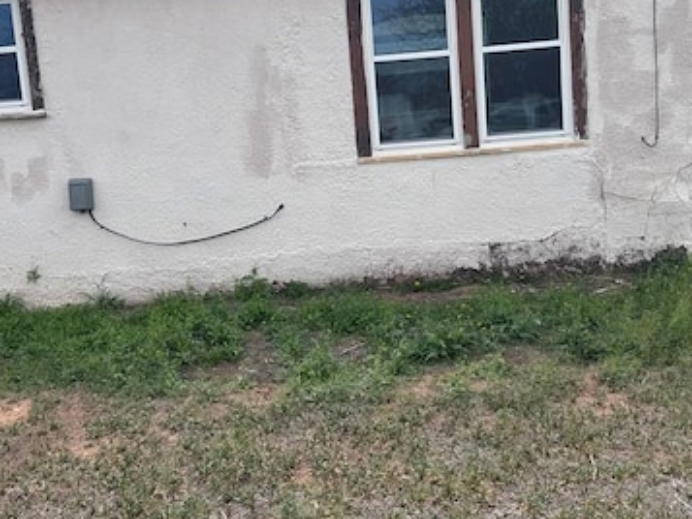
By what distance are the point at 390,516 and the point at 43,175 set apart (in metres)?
4.68

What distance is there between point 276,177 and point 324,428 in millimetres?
3001

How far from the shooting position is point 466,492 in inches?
152

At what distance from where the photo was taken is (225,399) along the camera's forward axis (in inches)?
203

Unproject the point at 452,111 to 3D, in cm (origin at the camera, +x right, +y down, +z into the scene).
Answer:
(88, -122, 714)

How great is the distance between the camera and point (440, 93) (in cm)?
714

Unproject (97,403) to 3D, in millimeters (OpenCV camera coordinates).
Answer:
(-1458, 842, 5191)

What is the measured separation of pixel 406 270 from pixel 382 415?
8.80 ft

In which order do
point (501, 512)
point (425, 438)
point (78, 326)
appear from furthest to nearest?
point (78, 326), point (425, 438), point (501, 512)

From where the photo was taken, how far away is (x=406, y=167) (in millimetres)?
7115

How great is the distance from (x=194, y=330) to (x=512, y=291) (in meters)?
2.47

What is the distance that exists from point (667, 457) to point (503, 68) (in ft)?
12.7

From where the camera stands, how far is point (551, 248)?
725 centimetres

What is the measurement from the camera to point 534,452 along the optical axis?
422cm

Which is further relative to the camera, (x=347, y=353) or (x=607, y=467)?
(x=347, y=353)

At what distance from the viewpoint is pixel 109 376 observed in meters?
5.56

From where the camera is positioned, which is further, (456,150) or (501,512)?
(456,150)

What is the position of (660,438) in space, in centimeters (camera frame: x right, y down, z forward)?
(150, 85, 429)

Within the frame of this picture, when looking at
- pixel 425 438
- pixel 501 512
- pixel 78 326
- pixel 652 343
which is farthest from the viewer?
pixel 78 326

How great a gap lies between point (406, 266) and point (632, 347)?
2278mm

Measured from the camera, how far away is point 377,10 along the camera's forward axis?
22.9 ft

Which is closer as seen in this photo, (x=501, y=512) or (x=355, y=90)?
(x=501, y=512)

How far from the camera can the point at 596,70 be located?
6.97 metres
